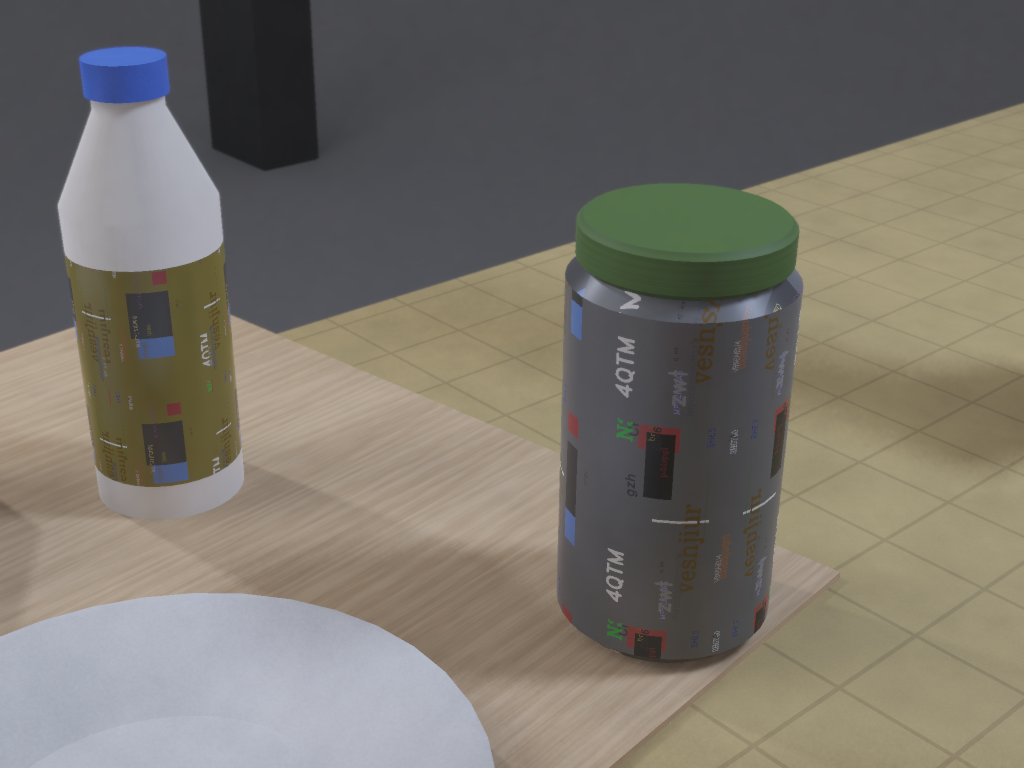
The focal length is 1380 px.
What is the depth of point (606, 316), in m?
0.414
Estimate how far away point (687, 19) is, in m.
4.368
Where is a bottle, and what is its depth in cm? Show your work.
Location: (149, 298)
Edges: (117, 48), (182, 516)
Size in pixels = sqrt((182 - 117)**2 + (516 - 48)**2) = 472 px
Real size ~ 18.0 cm
Distance from the camera = focal length * real size / size in pixels = 1380 * 18.0 / 472 = 52.6 cm
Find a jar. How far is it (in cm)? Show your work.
Location: (675, 416)
Edges: (667, 662), (688, 184)
Size in pixels = sqrt((688 - 667)**2 + (662 - 184)**2) = 478 px
Real size ~ 15.7 cm
Distance from the camera = focal length * real size / size in pixels = 1380 * 15.7 / 478 = 45.3 cm
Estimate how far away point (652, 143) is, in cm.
313.1
